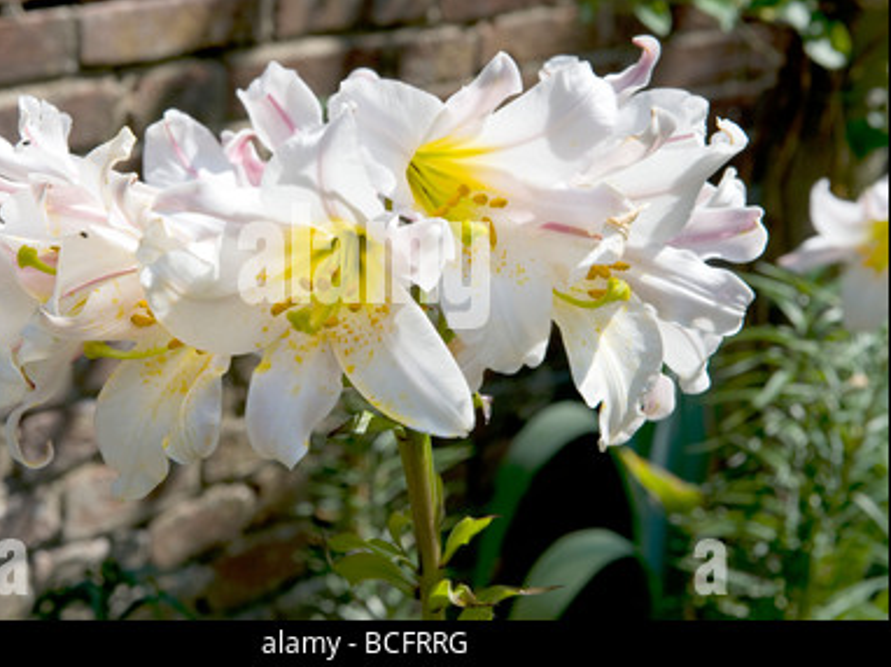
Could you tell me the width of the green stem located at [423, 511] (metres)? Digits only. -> 0.02
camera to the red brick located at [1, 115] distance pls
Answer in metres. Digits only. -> 1.99
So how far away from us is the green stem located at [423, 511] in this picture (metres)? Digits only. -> 1.30
